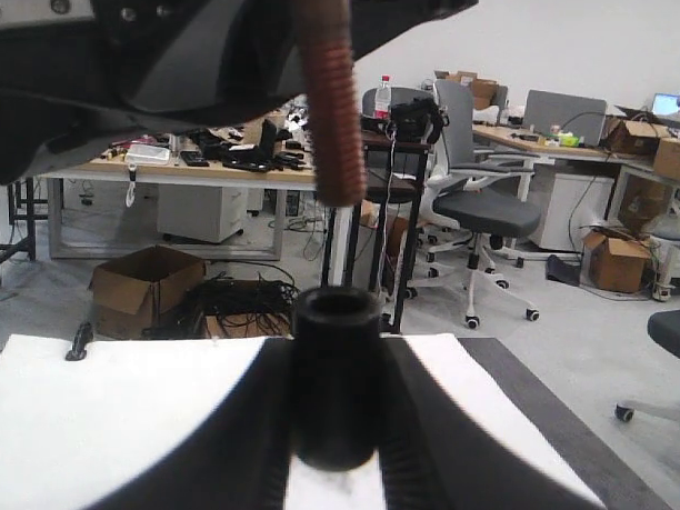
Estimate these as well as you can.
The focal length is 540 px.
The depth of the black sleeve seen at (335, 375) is 0.10 m.
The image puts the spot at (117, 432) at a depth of 0.55 m.
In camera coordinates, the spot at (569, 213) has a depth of 3.45 m.
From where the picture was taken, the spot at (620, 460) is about 0.61 m away.
